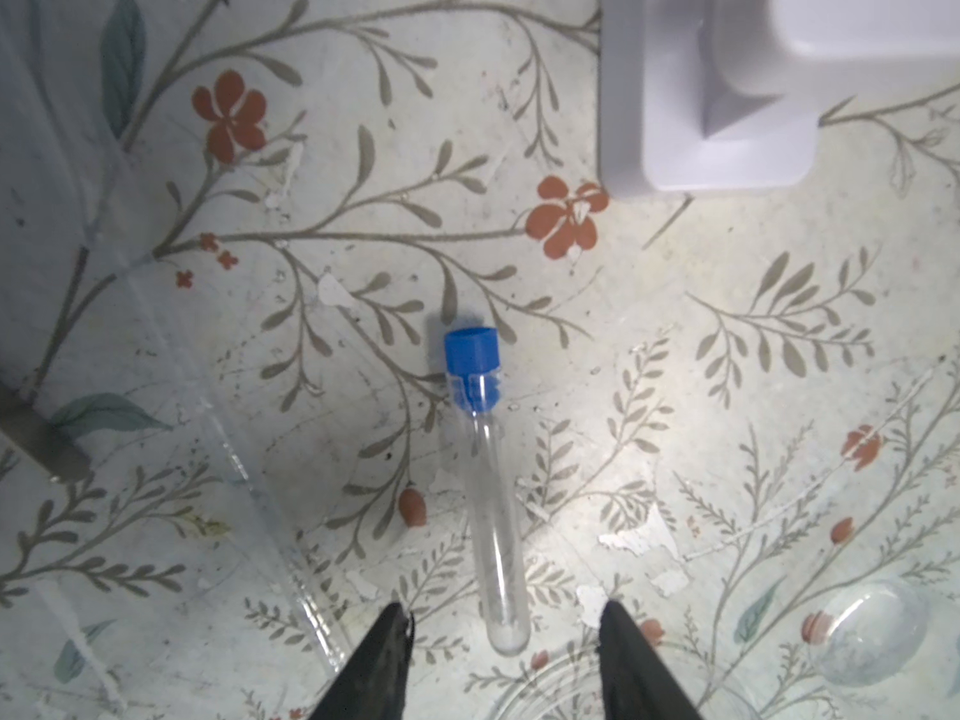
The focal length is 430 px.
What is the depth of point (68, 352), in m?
0.10
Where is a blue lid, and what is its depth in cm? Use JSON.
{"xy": [472, 352], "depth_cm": 9.5}
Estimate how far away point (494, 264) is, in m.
0.10
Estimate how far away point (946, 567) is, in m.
0.13
